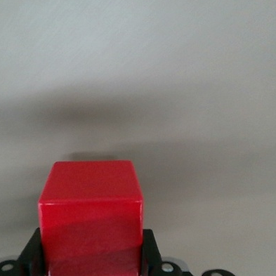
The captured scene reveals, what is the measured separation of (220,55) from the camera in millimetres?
205

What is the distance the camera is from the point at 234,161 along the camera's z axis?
23.1cm

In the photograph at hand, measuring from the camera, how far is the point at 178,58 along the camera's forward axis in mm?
201

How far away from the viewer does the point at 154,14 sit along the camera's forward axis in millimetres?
189

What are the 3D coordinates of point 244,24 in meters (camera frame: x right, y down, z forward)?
(0.076, -0.082, 0.203)

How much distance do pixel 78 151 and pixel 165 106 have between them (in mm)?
75

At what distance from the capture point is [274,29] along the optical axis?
20.7 cm

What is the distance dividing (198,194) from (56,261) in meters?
0.14

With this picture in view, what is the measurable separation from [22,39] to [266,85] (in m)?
0.18

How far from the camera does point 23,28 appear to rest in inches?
6.92

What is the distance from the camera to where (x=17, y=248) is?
218 millimetres

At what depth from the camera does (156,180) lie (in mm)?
223

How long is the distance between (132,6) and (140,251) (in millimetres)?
155

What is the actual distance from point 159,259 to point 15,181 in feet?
0.43

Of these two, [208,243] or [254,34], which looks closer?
[254,34]

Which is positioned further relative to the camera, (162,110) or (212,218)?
(212,218)

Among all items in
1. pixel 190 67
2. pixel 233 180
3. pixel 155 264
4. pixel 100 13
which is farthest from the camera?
pixel 233 180

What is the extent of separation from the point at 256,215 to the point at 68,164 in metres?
0.18

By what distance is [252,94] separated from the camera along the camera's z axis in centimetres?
21.8

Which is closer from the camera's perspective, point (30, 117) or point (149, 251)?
point (149, 251)

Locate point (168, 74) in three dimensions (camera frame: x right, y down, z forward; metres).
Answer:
(0.022, -0.046, 0.202)

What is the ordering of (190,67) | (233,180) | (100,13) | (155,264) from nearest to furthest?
(155,264), (100,13), (190,67), (233,180)

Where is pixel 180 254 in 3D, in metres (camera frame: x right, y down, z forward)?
(0.038, 0.105, 0.247)
